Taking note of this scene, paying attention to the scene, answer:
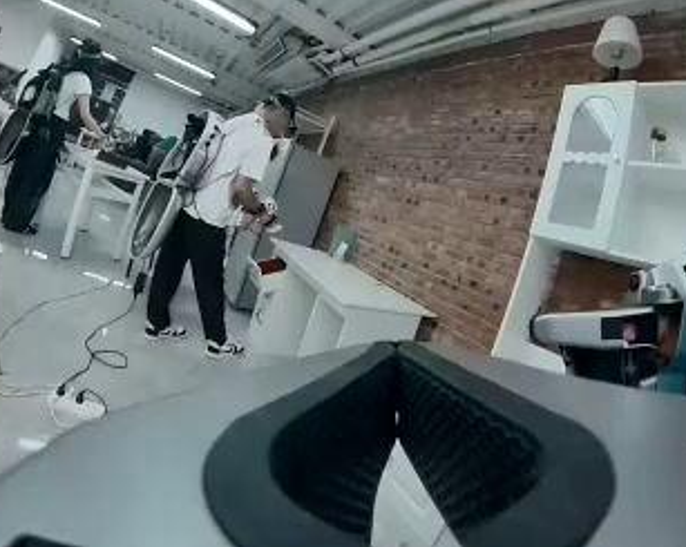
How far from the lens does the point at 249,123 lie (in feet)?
5.664

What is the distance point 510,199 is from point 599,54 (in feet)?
2.757

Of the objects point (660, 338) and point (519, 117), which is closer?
point (660, 338)

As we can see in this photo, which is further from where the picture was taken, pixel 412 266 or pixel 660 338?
pixel 412 266

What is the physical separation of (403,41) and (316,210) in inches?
64.33

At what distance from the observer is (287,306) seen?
236.8 cm

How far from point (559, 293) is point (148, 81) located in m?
6.877

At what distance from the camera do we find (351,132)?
3053 millimetres

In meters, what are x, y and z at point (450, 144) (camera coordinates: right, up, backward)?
(0.690, 0.826, -1.994)

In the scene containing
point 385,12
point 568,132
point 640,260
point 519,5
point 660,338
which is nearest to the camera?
point 660,338

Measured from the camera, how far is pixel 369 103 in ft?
9.562

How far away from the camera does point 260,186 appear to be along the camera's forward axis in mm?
2966

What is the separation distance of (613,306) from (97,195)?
3503mm

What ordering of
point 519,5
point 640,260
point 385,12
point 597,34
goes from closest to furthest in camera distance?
point 640,260 < point 597,34 < point 519,5 < point 385,12

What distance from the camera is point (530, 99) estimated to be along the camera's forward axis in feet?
4.999

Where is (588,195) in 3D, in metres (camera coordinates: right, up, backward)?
(0.858, 0.238, -0.975)

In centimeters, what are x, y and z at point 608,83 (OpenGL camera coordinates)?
(101.0, 67.9, -90.3)

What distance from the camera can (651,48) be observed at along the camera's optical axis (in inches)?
37.27

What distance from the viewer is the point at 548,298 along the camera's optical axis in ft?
4.460

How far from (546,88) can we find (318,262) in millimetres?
1779

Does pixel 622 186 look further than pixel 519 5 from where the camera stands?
No

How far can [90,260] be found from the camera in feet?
8.470

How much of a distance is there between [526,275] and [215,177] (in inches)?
61.86
